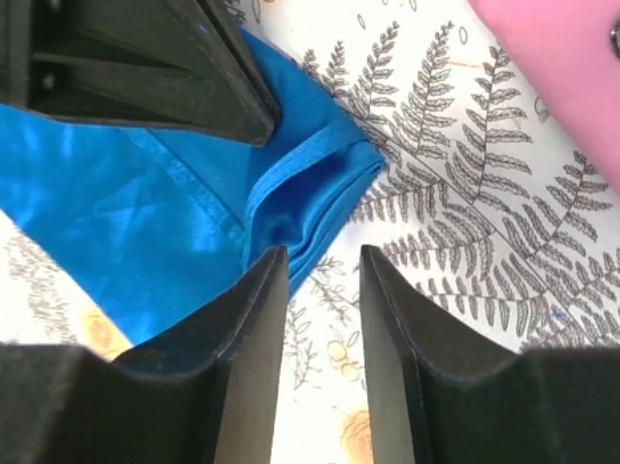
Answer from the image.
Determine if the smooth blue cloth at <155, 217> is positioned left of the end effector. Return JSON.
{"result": true}

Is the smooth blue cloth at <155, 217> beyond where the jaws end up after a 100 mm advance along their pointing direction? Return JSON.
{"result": false}

